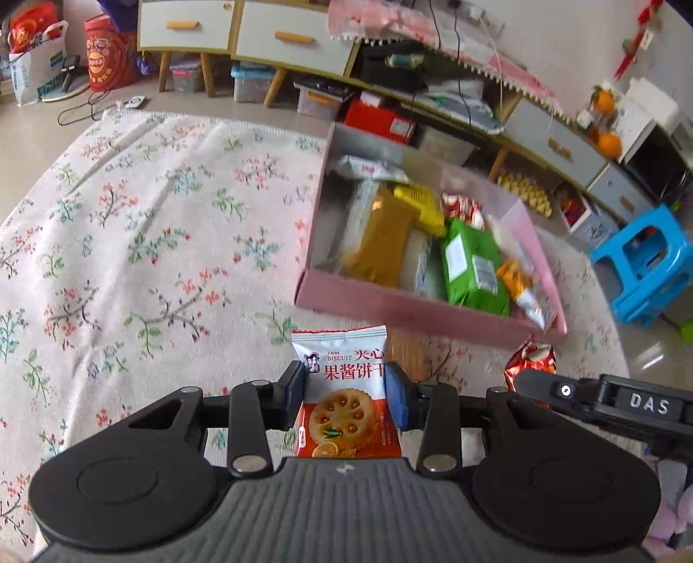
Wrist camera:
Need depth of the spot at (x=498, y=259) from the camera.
Approximately 0.257 metres.
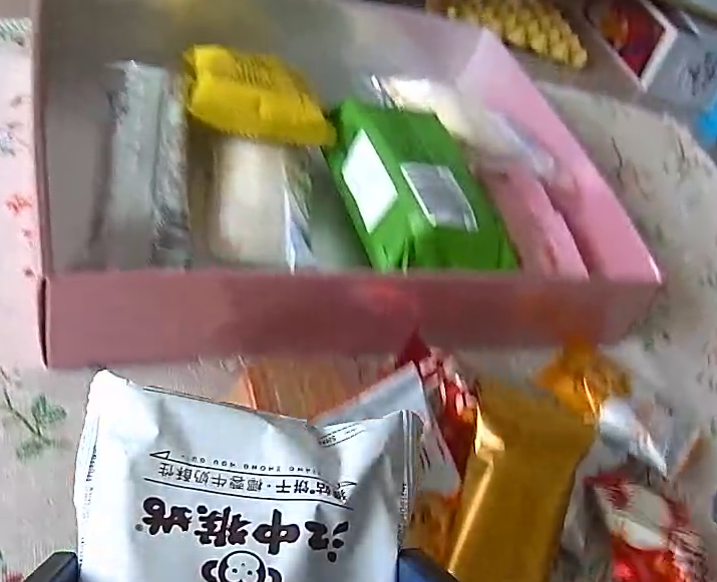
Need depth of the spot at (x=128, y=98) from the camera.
Approximately 0.278 metres.
